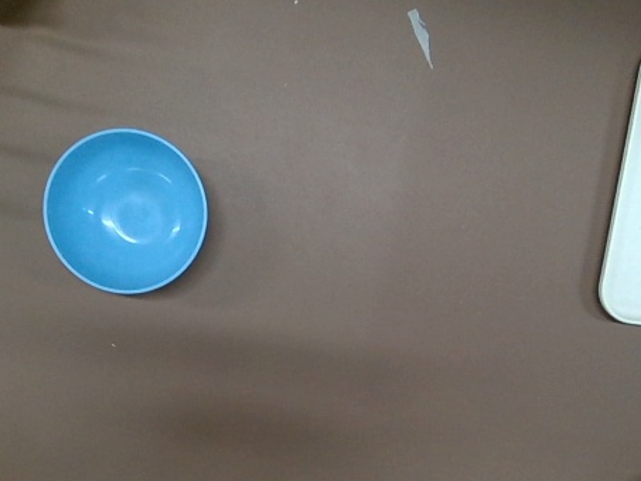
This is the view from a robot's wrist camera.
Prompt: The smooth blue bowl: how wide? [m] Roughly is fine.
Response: 0.13

